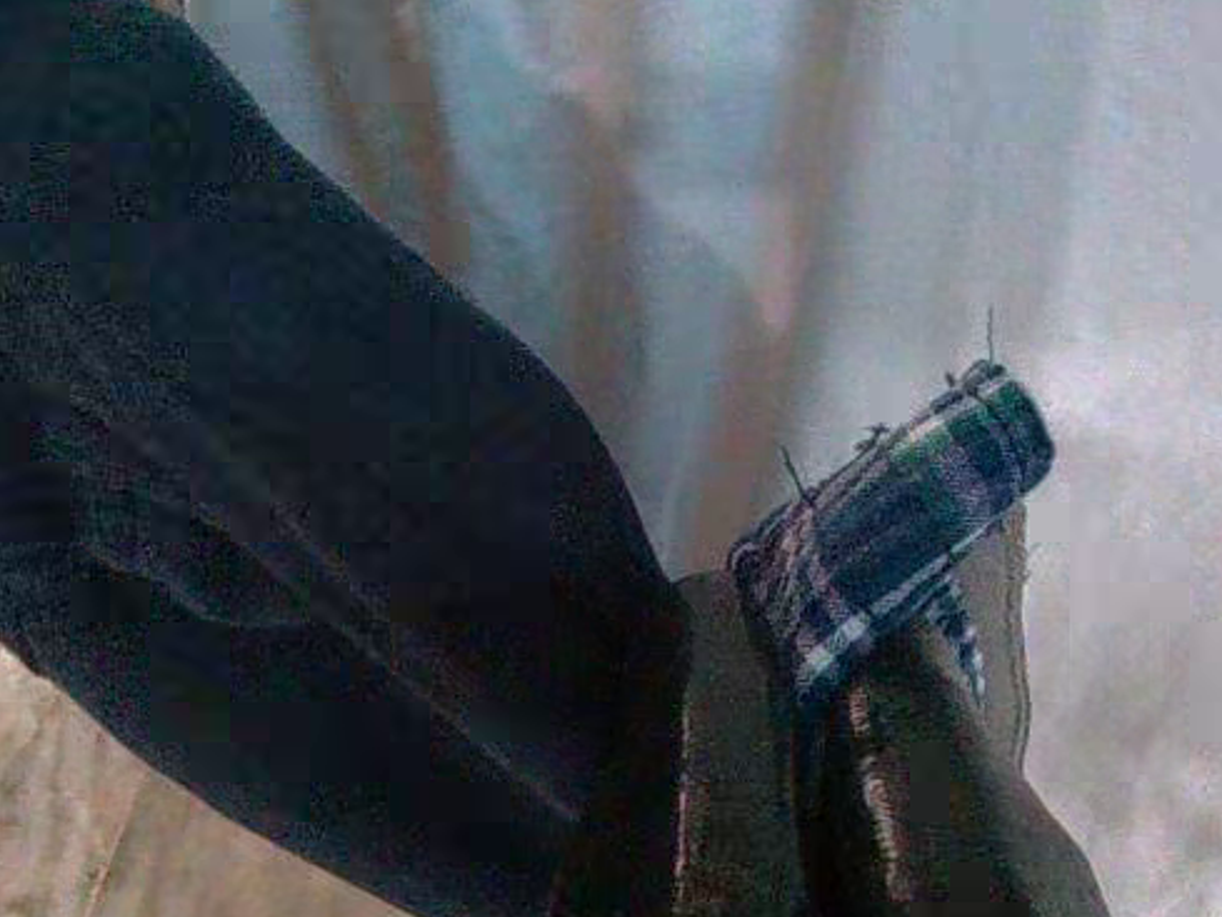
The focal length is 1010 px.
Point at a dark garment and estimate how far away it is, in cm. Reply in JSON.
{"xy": [241, 470], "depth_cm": 9.0}
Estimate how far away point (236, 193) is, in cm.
8.9
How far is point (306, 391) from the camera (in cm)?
8.8
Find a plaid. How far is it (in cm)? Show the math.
Position in the image: (850, 558)
Edge pixels: (780, 663), (1029, 491)
Apparent size = sqrt((1029 - 780)^2 + (663 - 491)^2) = 303 px
Real size: about 2.1 cm
Depth = focal length * real size / apparent size = 1010 * 2.1 / 303 = 7.0 cm
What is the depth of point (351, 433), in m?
0.089
